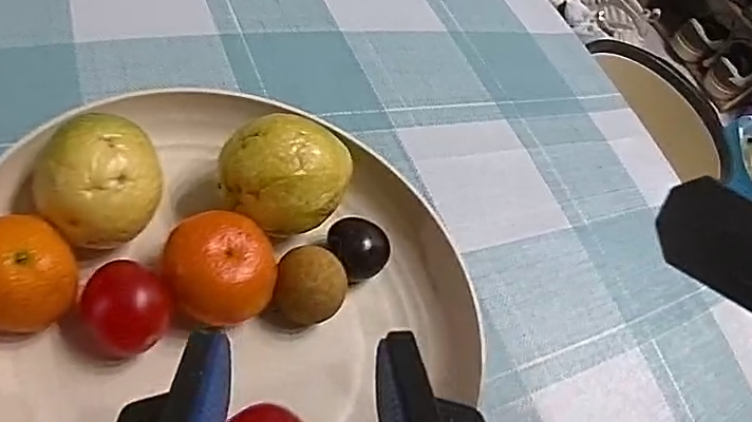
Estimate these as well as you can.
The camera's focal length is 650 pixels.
Gust hitting the shallow cream plate at (26, 402) on its centre-facing side: would it move left or right in the photo?
[a] right
[b] left
b

Suppose the shallow cream plate at (26, 402) gets bumped leftward in the photo. Does that move it toward the centre?
[a] no
[b] yes
a

